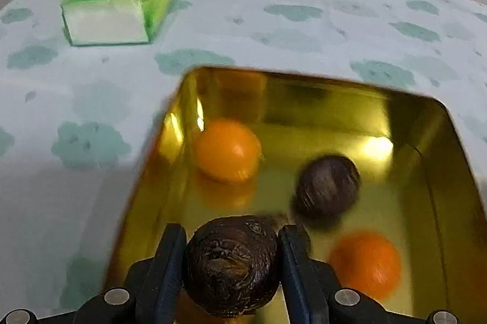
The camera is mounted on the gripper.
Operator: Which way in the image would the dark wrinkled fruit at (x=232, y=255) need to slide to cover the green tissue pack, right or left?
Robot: left
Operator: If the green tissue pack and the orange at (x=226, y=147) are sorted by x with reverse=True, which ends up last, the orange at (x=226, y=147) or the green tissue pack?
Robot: the green tissue pack
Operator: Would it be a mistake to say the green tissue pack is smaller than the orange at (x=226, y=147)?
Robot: yes
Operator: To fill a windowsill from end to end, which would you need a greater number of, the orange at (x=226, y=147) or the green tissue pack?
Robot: the orange
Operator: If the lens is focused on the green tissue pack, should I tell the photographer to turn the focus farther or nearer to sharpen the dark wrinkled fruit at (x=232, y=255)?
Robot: nearer
